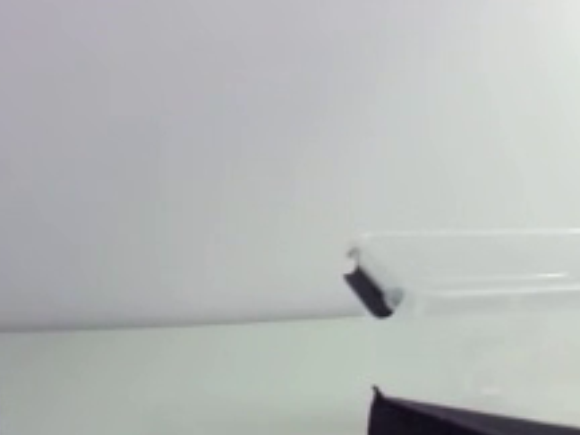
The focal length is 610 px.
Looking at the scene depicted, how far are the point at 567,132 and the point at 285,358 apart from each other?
572 mm

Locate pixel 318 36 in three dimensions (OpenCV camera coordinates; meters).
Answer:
(0.042, -0.237, 0.777)

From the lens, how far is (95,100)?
729mm

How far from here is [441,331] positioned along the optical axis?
79.1cm

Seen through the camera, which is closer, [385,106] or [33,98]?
[33,98]

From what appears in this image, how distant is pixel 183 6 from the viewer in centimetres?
73.1

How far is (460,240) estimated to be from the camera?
20.66 inches

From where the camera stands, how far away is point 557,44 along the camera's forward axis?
86.0 cm

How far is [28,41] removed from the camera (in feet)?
2.278

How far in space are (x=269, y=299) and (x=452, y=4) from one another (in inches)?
19.34

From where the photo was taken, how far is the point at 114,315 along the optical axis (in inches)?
31.05

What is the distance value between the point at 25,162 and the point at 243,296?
342mm

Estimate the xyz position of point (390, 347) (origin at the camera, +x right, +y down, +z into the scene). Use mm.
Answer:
(127, 158, 734)

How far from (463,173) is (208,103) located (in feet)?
1.237

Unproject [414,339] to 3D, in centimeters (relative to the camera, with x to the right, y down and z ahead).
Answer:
(16.3, 15.3, 76.2)

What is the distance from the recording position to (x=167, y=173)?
769 mm

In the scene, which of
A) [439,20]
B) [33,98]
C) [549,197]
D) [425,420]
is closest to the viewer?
[425,420]

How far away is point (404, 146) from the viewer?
83.3 cm

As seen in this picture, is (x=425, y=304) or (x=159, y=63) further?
(x=159, y=63)

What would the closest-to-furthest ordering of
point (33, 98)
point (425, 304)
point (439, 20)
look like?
point (425, 304), point (33, 98), point (439, 20)

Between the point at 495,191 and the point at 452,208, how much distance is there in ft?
0.253

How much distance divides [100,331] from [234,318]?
0.606 ft

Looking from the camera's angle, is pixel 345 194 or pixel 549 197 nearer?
pixel 345 194
